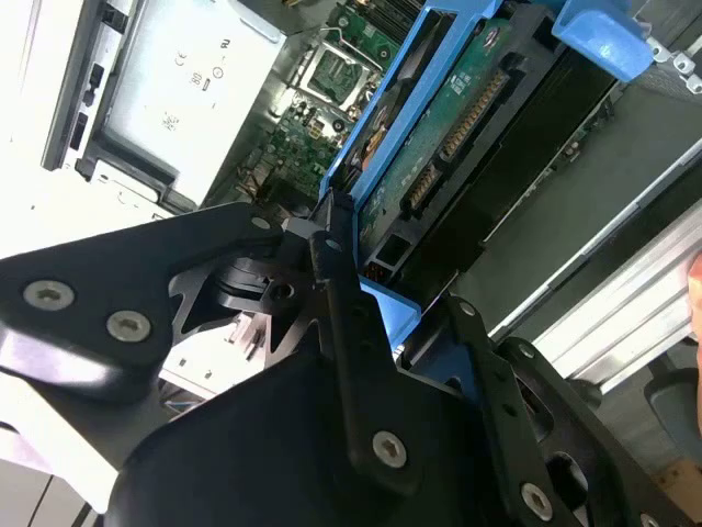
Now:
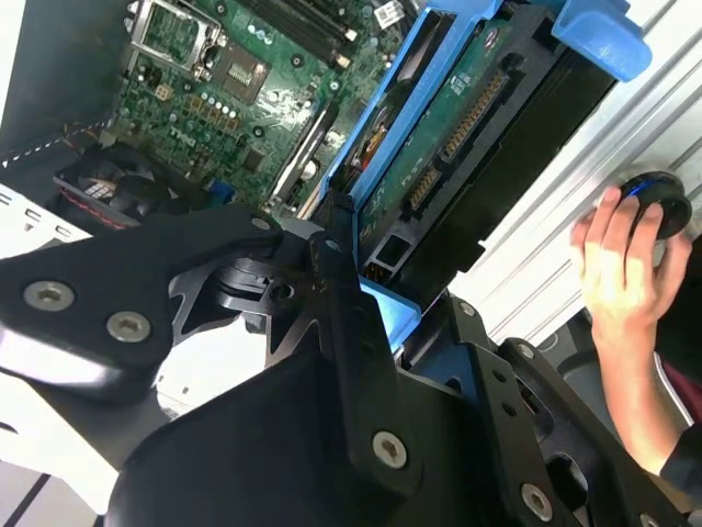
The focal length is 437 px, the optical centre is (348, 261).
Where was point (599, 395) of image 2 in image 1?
[688, 415]
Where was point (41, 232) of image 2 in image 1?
hidden
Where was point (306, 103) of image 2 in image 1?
hidden
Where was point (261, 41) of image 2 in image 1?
hidden
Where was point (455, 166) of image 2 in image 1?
moved
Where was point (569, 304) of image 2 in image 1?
[677, 331]
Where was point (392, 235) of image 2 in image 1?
moved
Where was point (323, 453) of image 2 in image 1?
on the gripper
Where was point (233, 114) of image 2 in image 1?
hidden
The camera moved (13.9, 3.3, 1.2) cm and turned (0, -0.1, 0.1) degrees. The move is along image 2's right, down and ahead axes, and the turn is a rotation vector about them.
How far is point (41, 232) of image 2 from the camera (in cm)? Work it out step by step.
Match in image 1: hidden, so can't triangulate
Estimated depth ≈ 30.7 cm
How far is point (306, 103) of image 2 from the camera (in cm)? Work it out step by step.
Match in image 1: hidden, so can't triangulate
Estimated depth ≈ 39.3 cm
